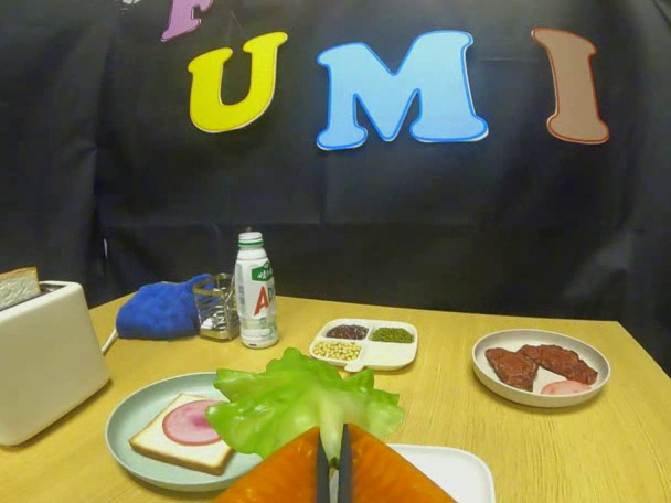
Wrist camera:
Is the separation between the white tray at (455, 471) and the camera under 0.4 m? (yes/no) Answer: Yes
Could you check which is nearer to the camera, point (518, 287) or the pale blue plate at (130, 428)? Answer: The pale blue plate at (130, 428), by the look of it.
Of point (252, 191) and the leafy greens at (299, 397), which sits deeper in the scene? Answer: I think point (252, 191).
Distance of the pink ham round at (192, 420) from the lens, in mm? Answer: The pink ham round at (192, 420) sits about 313 mm away.
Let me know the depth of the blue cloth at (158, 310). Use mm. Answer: I'd estimate 593 mm.
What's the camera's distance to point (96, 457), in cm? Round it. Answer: It's 25 cm away.
